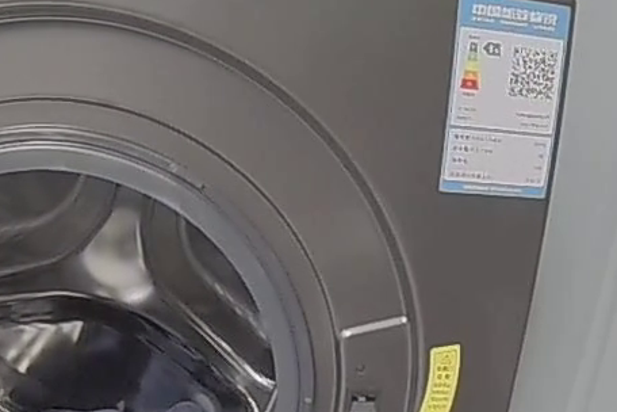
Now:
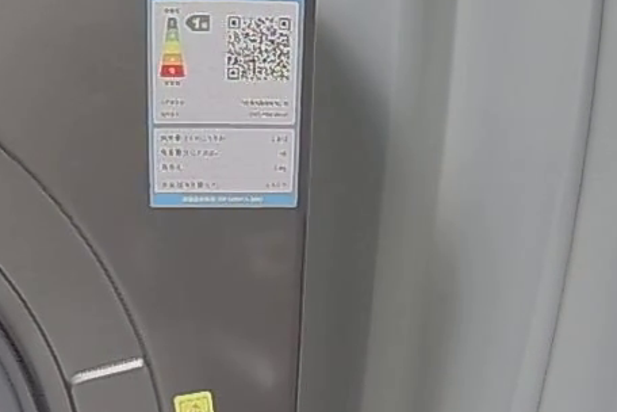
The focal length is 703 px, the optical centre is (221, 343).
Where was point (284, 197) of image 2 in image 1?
[537, 190]
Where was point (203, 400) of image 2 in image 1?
[453, 352]
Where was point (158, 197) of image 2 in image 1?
[446, 183]
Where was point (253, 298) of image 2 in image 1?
[502, 269]
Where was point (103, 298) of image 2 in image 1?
[383, 263]
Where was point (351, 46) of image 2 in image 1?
hidden
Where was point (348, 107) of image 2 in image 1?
hidden
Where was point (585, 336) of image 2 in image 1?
out of view
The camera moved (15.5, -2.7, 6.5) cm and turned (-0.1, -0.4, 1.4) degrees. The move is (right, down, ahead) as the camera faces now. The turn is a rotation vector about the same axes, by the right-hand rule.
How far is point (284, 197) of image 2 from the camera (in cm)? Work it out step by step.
Match in image 1: (537, 190)
Lens distortion: too large to triangulate
Depth by eye ~ 31.6 cm
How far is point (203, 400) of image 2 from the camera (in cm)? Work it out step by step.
Match in image 1: (453, 352)
Lens distortion: too large to triangulate
Depth by eye ~ 35.8 cm
